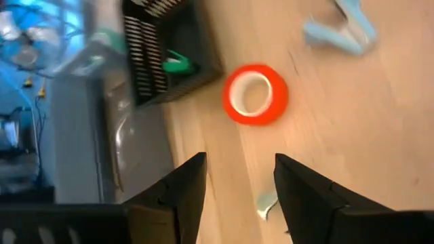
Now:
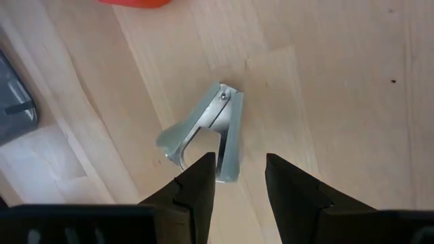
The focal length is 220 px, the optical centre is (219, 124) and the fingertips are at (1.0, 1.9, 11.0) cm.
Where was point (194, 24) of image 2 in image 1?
[283, 137]
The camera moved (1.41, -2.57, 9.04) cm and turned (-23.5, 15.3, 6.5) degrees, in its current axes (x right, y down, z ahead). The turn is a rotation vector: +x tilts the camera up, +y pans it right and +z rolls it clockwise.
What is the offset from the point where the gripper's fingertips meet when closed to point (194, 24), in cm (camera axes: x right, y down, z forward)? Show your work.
In image 1: (283, 137)
Lens distortion: small
Without the rotation = (283, 137) rotated by (23.5, -15.3, -6.5) degrees = (220, 40)
Shift in x = 220 − 194 = 26 px
Pixels from centre = 220 − 219 = 1 px
Depth = (focal length × move right − pixels from centre × move ahead) / shift = (220 × 1.41 − 1 × 9.04) / 26 = (310.2 − 9.04) / 26 = 301.16 / 26 = 11.6 cm
Right of the camera = (x − centre x) × depth / focal length = (194 − 219) × 11.6 / 220 = -1.3 cm
Down from the camera = (y − centre y) × depth / focal length = (24 − 124) × 11.6 / 220 = -5.3 cm
From the fingertips = (right, down, depth) − fingertips = (-1.3, -5.3, 11.6) − (1.0, 1.9, 11.0) = (-2.3, -7.2, 0.6) cm
Between the fingers? no
